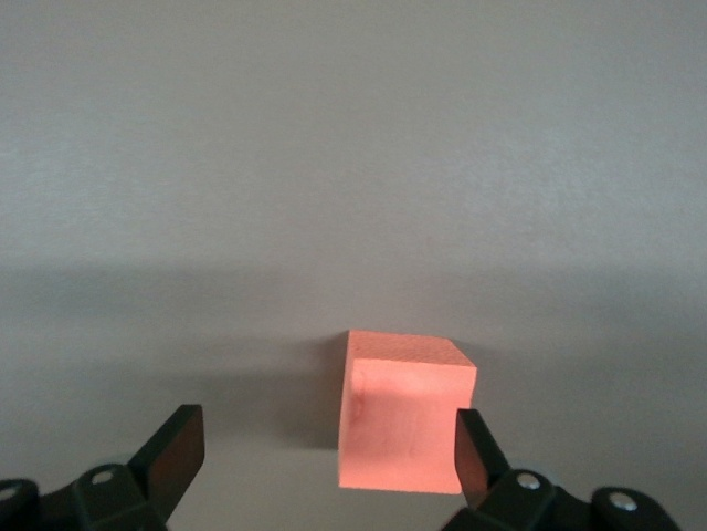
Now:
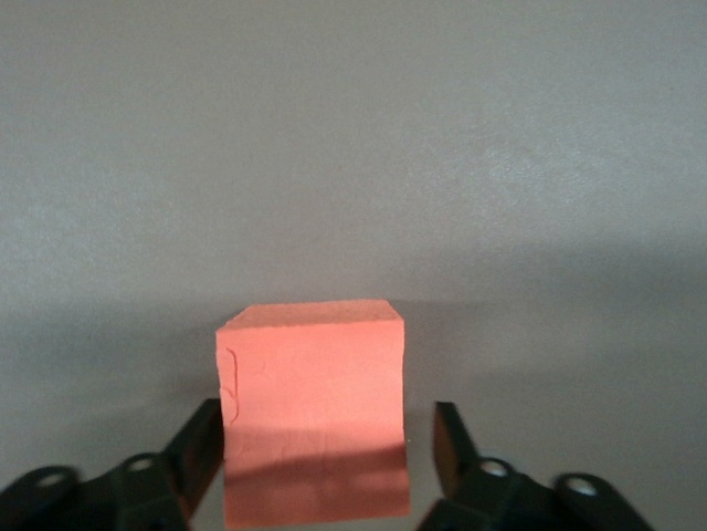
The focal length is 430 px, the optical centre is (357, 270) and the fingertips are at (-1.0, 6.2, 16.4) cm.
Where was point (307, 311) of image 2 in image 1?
[398, 344]
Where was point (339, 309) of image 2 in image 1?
[420, 345]
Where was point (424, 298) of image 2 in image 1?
[477, 341]
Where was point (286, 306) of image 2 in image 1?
[379, 336]
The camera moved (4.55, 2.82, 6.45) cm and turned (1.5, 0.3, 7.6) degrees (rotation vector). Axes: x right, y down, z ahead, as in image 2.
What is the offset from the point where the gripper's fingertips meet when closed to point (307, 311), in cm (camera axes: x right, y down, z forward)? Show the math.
In image 1: (398, 344)
Lens distortion: small
With the camera's turn undone = (398, 344) rotated by (-1.5, -0.3, -7.6) degrees = (406, 350)
Disparity in x = 406 - 307 = 99 px
Pixels from centre = 406 - 357 = 49 px
Depth = (focal length · move right - pixels from centre · move ahead) / disparity = (430 · 4.55 - 49 · 6.45) / 99 = (1956.5 - 316.05) / 99 = 1640.45 / 99 = 16.6 cm
Right of the camera = (x - centre x) · depth / focal length = (307 - 357) · 16.6 / 430 = -1.9 cm
Down from the camera = (y - centre y) · depth / focal length = (311 - 270) · 16.6 / 430 = 1.6 cm
From the fingertips = (right, down, depth) - fingertips = (-1.9, 1.6, 16.6) - (-1.0, 6.2, 16.4) = (-0.9, -4.6, 0.2) cm
Between the fingers? no
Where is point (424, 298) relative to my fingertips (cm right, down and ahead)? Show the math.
In image 1: (477, 341)
Lens distortion: small
With the camera's turn undone = (477, 341) rotated by (-1.5, -0.3, -7.6) degrees = (484, 336)
Disparity in x = 484 - 424 = 60 px
Pixels from centre = 484 - 357 = 127 px
Depth = (focal length · move right - pixels from centre · move ahead) / disparity = (430 · 4.55 - 127 · 6.45) / 60 = (1956.5 - 819.15) / 60 = 1137.35 / 60 = 19.0 cm
Right of the camera = (x - centre x) · depth / focal length = (424 - 357) · 19.0 / 430 = 3.0 cm
Down from the camera = (y - centre y) · depth / focal length = (298 - 270) · 19.0 / 430 = 1.2 cm
From the fingertips = (right, down, depth) - fingertips = (3.0, 1.2, 19.0) - (-1.0, 6.2, 16.4) = (4.0, -5.0, 2.6) cm
Between the fingers? no
